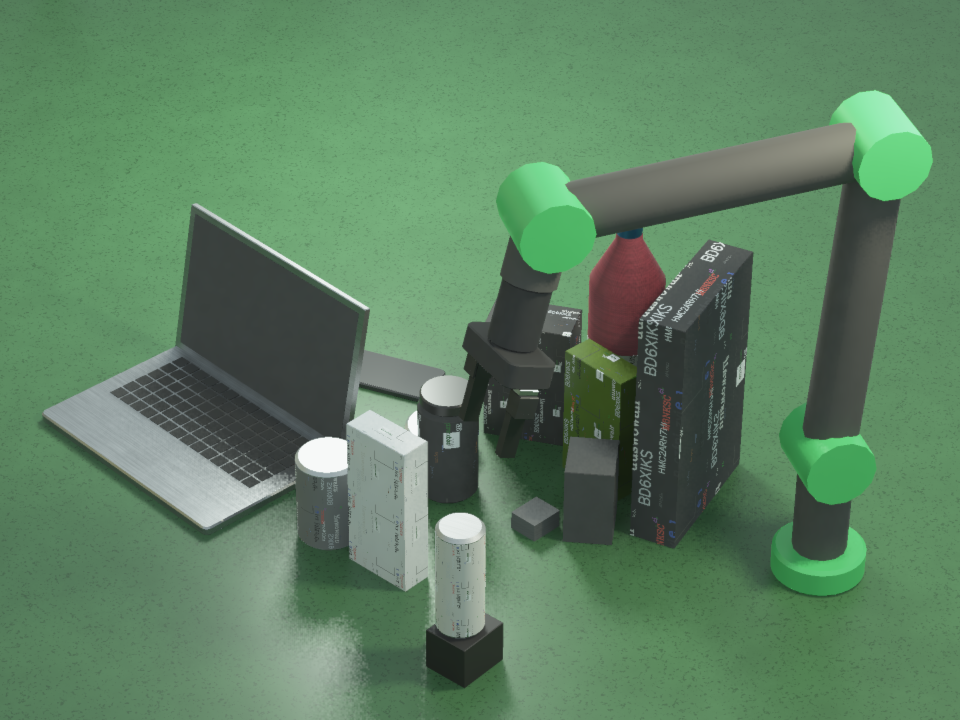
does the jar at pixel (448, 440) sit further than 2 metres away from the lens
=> yes
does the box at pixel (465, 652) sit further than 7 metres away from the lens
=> no
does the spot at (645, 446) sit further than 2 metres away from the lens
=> yes
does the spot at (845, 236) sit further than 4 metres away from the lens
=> no
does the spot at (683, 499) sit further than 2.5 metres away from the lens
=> yes
